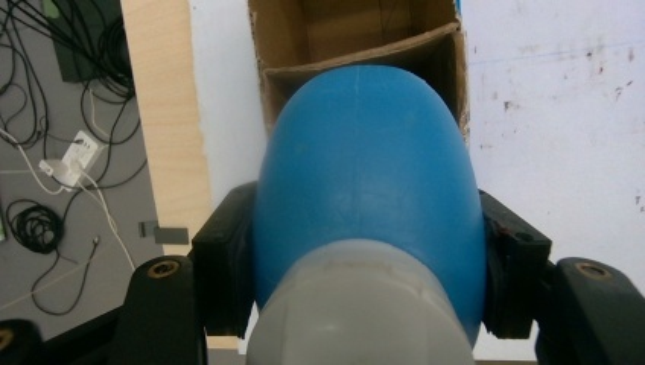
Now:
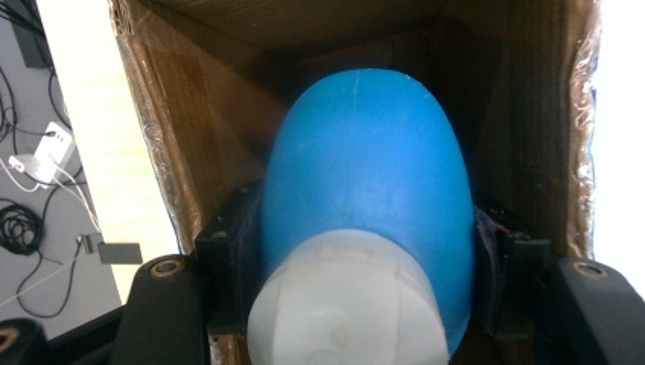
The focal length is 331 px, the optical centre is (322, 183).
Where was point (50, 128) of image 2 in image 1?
[79, 136]
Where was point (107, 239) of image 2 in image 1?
[161, 224]
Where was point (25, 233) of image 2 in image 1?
[45, 233]
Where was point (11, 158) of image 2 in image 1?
[41, 162]
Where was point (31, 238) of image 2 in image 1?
[50, 237]
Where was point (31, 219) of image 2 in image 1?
[52, 220]
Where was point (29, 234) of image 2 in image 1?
[49, 234]
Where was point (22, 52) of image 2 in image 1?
[60, 67]
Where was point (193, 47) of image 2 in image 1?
[281, 95]
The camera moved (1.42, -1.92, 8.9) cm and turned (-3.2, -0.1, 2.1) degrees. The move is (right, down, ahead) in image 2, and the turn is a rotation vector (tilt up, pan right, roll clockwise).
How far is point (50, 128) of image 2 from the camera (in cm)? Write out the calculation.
In image 1: (79, 136)
Lens distortion: small
With the camera's turn undone = (79, 136) rotated by (3.2, 0.1, -2.1) degrees = (76, 126)
Shift in x = 76 − 50 = 26 px
Pixels from centre = 76 − 322 = -246 px
Depth = (focal length × move right − pixels from centre × move ahead) / shift = (331 × 1.42 − (-246) × 8.9) / 26 = (470.02 − (-2189.4)) / 26 = 2659.42 / 26 = 102.3 cm
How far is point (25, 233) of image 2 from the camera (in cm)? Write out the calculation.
In image 1: (45, 233)
Lens distortion: small
With the camera's turn undone = (45, 233) rotated by (3.2, 0.1, -2.1) degrees = (50, 224)
Shift in x = 50 − 25 = 25 px
Pixels from centre = 50 − 322 = -272 px
Depth = (focal length × move right − pixels from centre × move ahead) / shift = (331 × 1.42 − (-272) × 8.9) / 25 = (470.02 − (-2420.8)) / 25 = 2890.82 / 25 = 115.6 cm
